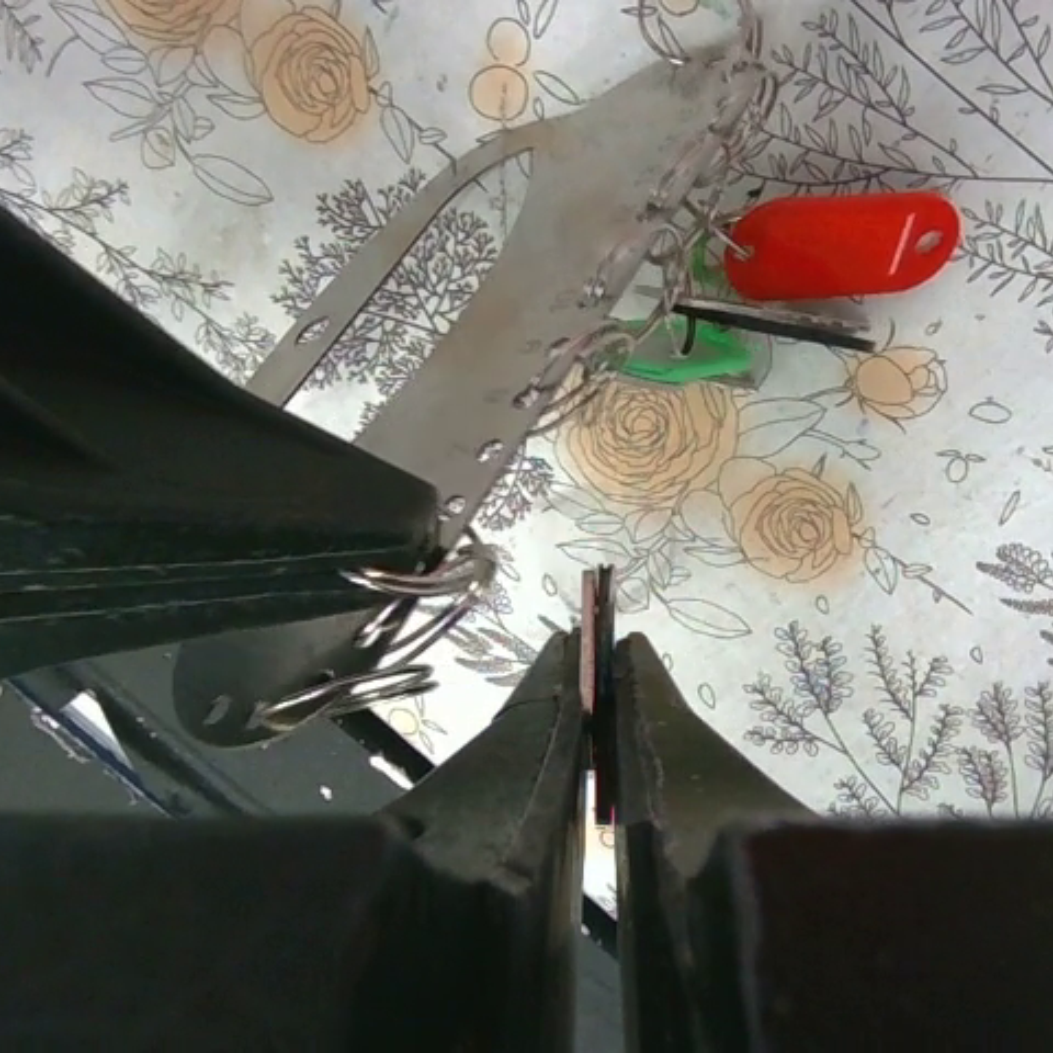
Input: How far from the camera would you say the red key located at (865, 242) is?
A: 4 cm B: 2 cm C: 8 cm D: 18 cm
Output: D: 18 cm
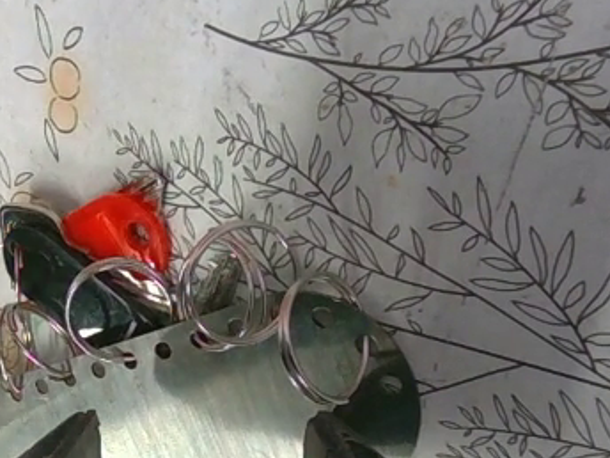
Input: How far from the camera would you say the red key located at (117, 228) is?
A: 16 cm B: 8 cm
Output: A: 16 cm
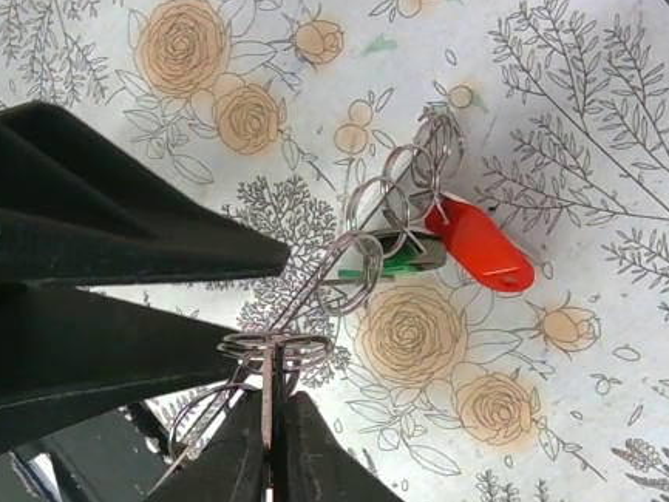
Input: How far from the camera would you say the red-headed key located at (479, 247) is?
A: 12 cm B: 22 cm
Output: B: 22 cm
